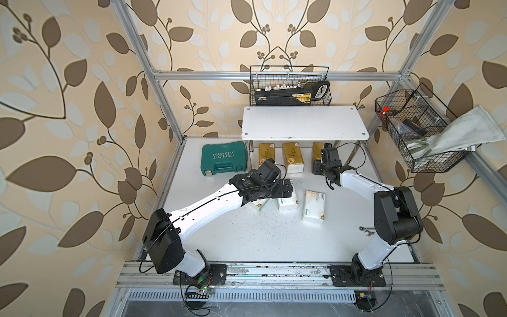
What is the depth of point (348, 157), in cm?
89.2
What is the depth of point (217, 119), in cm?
115.5
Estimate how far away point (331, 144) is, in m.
0.868
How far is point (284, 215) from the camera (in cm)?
91.4
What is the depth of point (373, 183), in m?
0.562
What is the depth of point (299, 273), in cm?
76.2
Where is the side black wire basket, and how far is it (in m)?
(400, 115), 0.895 m
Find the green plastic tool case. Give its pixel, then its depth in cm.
(217, 158), 106.6 cm
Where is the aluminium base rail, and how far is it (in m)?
(275, 276), 0.767 m
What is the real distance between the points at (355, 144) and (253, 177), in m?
0.477
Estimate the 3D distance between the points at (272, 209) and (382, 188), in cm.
51.7
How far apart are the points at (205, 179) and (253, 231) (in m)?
0.382
